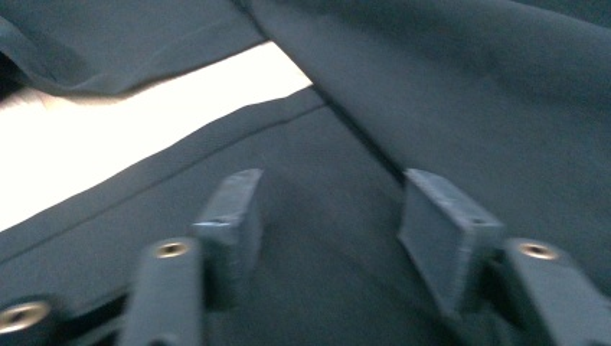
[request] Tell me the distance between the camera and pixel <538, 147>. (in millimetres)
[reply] 117 mm
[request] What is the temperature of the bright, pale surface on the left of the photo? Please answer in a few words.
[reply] Cannot be determined from the photo.
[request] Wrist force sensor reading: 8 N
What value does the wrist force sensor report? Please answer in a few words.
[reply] 8 N
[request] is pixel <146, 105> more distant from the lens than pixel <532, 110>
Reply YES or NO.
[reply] YES
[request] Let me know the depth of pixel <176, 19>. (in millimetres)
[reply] 197 mm
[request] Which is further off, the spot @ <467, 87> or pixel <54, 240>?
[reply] the spot @ <467, 87>
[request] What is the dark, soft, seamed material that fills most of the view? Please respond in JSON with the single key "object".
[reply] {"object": "cloth"}
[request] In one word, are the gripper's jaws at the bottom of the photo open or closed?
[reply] Open
